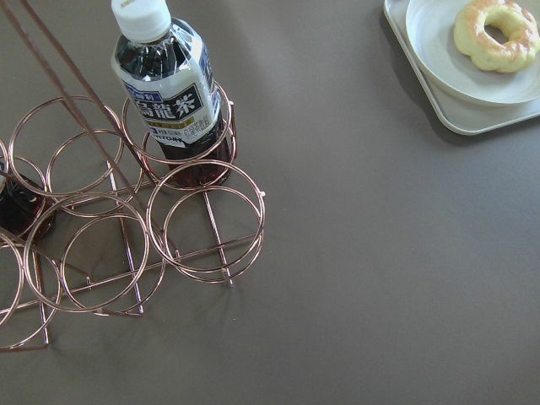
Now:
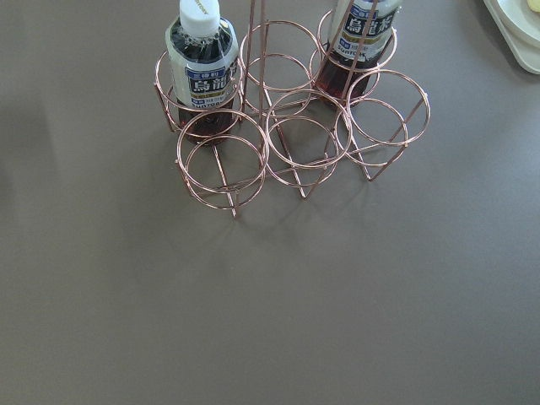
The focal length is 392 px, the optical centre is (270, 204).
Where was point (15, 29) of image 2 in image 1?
out of view
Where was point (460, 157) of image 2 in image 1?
[356, 250]
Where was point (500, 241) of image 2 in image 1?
[403, 369]
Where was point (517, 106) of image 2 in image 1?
[437, 178]
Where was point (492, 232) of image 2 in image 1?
[392, 356]
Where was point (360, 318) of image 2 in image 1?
out of view
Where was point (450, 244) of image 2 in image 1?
[333, 374]
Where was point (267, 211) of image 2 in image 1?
[92, 332]
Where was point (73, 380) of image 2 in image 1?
out of view
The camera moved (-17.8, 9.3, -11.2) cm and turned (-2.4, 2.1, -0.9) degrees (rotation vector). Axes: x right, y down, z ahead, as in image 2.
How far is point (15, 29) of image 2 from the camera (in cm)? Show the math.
Match in image 1: out of view, so can't triangulate
Depth ≈ 51.9 cm
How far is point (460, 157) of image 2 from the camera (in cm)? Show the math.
Match in image 1: (356, 250)
Lens distortion: small
Corrected for the turn = (356, 250) rotated by (2.4, -2.1, 0.9) degrees = (340, 234)
Shift in x = 340 − 460 = -120 px
Pixels from centre = 340 − 270 = 70 px
Depth = (focal length × move right − pixels from centre × move ahead) / shift = (392 × (-17.8) − 70 × (-11.2)) / (-120) = (-6977.6 − (-784)) / (-120) = -6193.6 / (-120) = 51.6 cm
